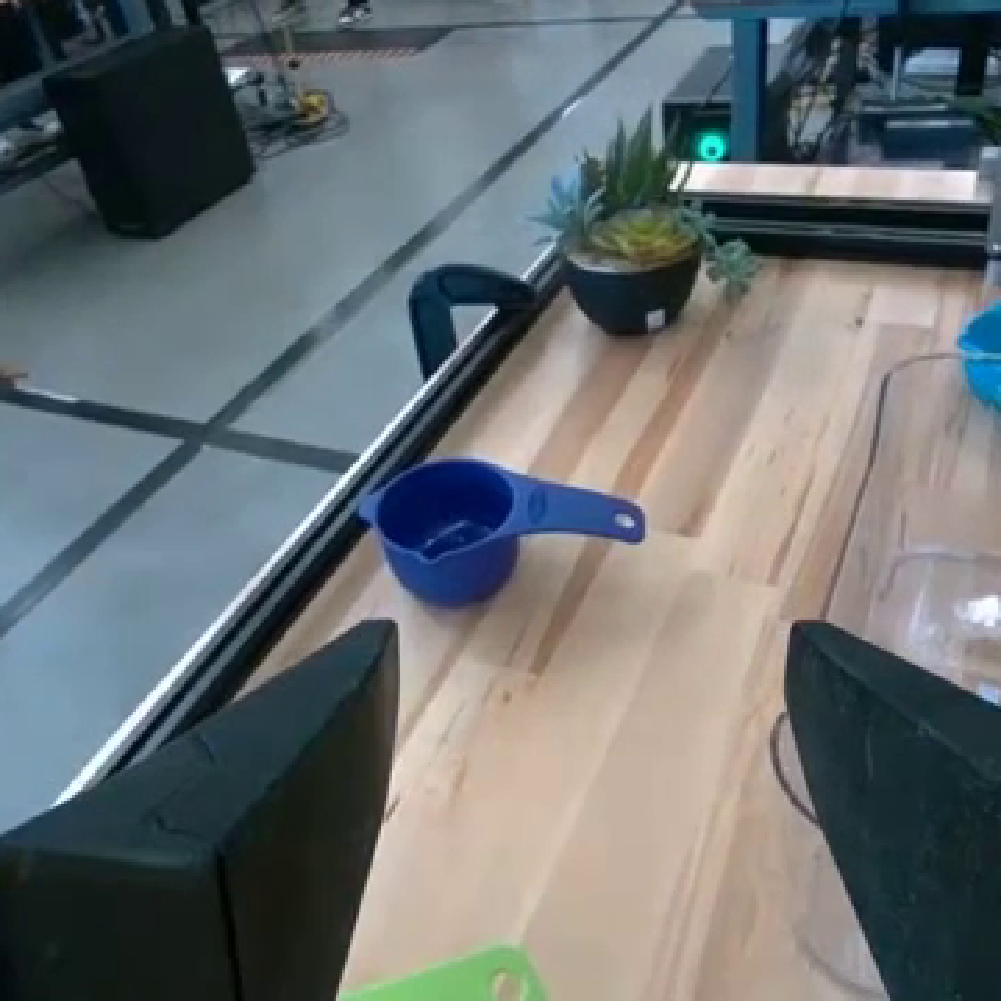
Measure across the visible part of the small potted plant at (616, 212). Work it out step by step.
Actual span ≈ 12.5 cm
Opposite edges: (579, 161), (683, 305)
Span in the image = √((683 - 579)² + (305 - 161)²) = 178 px
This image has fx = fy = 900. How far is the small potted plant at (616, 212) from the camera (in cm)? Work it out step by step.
Depth = focal length · actual span / span in the image = 900 · 12.5 / 178 = 63.2 cm
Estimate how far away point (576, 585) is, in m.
0.473
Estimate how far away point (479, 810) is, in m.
0.380
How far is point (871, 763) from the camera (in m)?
0.086
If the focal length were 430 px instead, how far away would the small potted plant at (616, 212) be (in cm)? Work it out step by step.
Depth = focal length · actual span / span in the image = 430 · 12.5 / 178 = 30.2 cm
